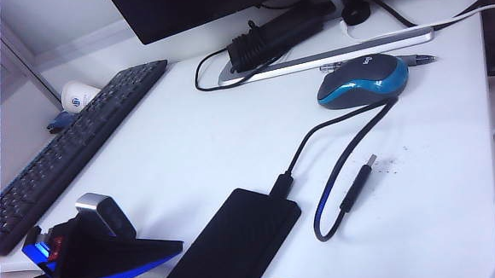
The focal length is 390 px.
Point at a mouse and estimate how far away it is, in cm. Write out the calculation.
Position in the image: (363, 81)
Opposite edges: (318, 91), (408, 70)
Size in pixels = sqrt((408 - 318)^2 + (91 - 70)^2) = 92 px
Physical size ≈ 9.3 cm
Depth = focal length * physical size / size in pixels = 390 * 9.3 / 92 = 39.4 cm
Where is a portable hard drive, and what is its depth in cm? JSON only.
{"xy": [231, 260], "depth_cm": 31.7}
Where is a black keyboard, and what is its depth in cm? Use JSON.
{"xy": [72, 150], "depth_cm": 61.2}
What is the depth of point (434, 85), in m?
0.379
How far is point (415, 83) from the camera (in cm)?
39.6
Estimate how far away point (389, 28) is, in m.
0.496
